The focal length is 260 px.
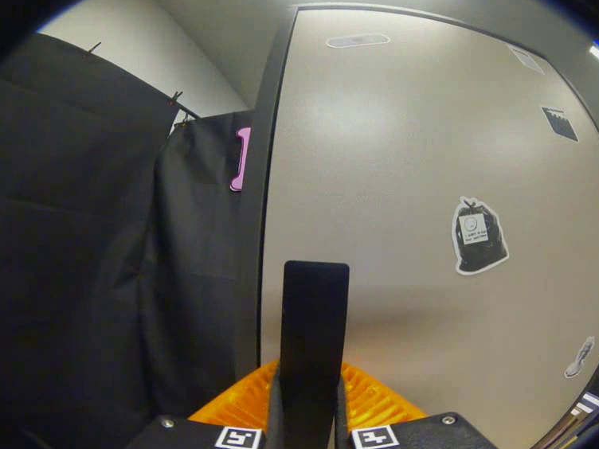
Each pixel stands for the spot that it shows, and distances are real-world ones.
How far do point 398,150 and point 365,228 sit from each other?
2.54 inches

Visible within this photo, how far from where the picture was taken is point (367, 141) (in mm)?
158

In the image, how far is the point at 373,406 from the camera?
0.249ft

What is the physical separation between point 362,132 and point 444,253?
104 millimetres

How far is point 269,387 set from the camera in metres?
0.094

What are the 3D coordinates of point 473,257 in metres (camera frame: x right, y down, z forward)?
(0.110, 0.021, 0.132)

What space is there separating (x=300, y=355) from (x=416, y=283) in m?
0.083

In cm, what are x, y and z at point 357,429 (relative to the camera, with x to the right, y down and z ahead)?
(1.9, 7.7, 5.7)

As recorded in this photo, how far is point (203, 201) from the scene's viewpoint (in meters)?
0.506

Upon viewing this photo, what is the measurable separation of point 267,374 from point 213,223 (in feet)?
1.434

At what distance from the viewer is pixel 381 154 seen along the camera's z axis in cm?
15.5

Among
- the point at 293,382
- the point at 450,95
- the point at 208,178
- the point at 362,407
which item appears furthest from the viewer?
the point at 208,178

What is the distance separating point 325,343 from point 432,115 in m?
0.184

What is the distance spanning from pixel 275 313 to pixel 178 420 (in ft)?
0.292

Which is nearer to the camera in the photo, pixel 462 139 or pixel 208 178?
pixel 462 139

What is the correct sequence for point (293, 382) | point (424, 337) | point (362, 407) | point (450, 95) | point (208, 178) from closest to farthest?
point (362, 407) < point (293, 382) < point (424, 337) < point (450, 95) < point (208, 178)

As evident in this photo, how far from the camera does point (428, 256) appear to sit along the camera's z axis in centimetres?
13.8

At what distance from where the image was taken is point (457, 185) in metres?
0.142

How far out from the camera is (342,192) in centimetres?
15.5

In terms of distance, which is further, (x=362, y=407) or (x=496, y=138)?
(x=496, y=138)

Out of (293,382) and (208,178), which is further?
(208,178)

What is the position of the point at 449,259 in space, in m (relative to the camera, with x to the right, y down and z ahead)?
(0.092, 0.022, 0.135)

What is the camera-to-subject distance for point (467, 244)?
0.135 meters
